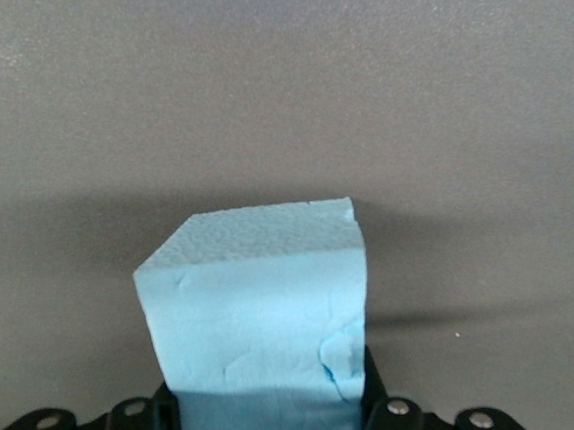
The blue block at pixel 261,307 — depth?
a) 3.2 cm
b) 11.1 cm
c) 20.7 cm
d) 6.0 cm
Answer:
b)
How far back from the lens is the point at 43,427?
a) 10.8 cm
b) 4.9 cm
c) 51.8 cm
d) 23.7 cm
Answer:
a)
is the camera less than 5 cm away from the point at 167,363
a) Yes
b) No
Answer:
b)
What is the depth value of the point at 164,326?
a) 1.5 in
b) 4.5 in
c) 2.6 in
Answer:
b)
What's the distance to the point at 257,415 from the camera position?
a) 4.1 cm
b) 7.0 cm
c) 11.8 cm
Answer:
c)
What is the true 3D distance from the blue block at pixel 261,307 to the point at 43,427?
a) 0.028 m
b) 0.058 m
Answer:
b)
